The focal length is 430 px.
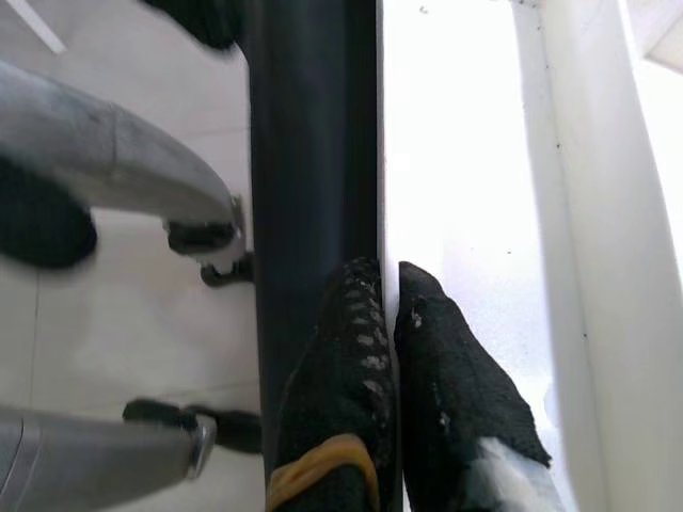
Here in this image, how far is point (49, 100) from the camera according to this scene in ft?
1.039

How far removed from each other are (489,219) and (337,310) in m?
0.093

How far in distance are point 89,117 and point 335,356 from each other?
362 millimetres

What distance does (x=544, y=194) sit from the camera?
0.152m

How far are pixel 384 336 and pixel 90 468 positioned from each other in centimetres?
36.8

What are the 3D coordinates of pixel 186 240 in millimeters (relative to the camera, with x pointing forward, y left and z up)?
(552, 200, 12)

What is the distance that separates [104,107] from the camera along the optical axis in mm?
360

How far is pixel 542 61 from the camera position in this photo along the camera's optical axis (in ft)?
0.553

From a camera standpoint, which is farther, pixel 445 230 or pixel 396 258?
pixel 445 230

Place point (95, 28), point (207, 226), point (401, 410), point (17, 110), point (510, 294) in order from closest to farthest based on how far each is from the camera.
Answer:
point (401, 410) < point (510, 294) < point (17, 110) < point (207, 226) < point (95, 28)

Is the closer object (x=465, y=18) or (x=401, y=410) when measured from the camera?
(x=401, y=410)

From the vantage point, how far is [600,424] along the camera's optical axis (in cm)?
13.0

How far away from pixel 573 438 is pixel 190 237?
49.7 centimetres

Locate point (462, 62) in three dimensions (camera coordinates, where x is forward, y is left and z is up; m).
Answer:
(0.166, -0.045, 0.072)

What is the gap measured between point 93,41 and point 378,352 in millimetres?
1021

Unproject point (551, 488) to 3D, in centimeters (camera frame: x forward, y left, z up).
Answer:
(5.4, -2.6, -3.0)

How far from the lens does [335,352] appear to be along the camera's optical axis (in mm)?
64

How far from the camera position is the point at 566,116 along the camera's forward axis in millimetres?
154

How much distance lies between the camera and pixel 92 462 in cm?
33.7

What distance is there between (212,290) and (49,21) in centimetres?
63.9

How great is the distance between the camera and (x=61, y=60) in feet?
2.771

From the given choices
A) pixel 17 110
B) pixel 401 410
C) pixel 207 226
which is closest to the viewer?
pixel 401 410
